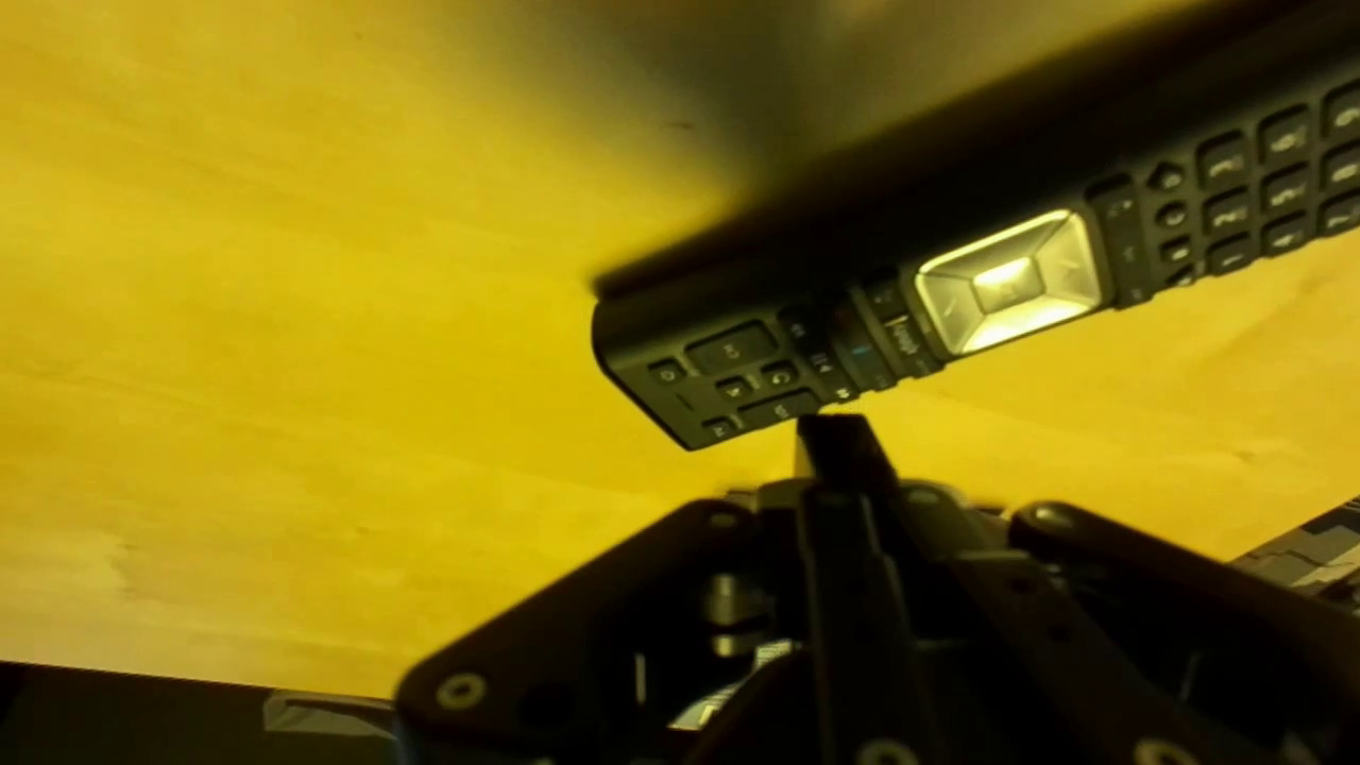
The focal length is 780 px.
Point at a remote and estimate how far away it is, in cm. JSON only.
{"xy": [1187, 176], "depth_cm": 14.5}
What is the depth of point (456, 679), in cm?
8.7
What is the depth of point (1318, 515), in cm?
29.9
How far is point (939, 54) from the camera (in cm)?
15.1
